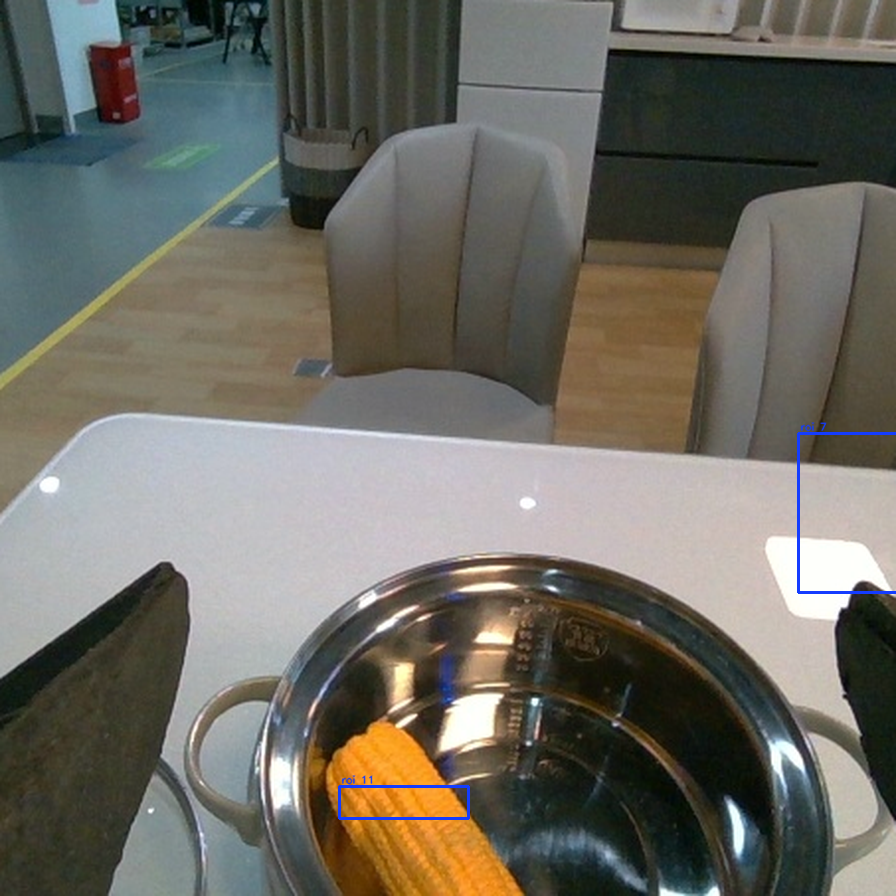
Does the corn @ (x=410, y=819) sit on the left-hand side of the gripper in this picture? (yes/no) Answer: Yes.
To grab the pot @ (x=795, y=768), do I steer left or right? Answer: Right.
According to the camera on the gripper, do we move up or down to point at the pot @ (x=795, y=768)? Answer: Down.
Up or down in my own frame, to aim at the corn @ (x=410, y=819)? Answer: Down.
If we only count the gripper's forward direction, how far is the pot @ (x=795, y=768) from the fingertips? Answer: About 144 millimetres.
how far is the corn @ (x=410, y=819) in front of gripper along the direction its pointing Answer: About 132 millimetres.
